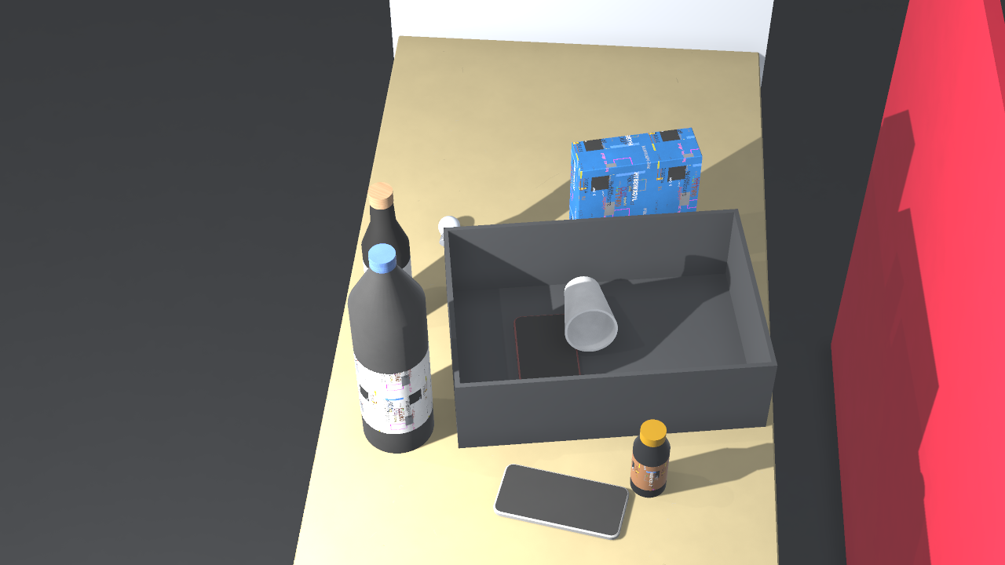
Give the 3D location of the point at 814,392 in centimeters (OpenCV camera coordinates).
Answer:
(56.9, 20.1, 287.1)

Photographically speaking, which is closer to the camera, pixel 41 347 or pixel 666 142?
pixel 666 142

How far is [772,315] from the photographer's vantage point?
2.995m

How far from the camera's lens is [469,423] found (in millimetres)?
1890

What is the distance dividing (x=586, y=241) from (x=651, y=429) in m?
0.326

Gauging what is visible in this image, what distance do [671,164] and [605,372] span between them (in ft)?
0.904

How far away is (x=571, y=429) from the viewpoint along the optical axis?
191.6 cm

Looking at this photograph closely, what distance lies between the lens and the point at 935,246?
6.779 feet

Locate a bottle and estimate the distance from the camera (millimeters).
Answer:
(650, 460), 1819 millimeters

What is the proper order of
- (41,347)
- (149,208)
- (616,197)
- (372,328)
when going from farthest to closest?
1. (149,208)
2. (41,347)
3. (616,197)
4. (372,328)

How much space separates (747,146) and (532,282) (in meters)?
0.415

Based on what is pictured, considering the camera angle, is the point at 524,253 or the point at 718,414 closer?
the point at 718,414

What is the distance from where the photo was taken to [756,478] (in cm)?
189.2

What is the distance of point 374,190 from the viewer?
6.228ft

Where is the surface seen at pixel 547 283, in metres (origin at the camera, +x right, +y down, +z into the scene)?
(0.060, 0.002, 2.097)

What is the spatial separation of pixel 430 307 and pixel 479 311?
0.065 metres

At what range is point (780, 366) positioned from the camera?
291.3 centimetres

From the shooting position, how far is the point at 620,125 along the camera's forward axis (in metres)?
2.311
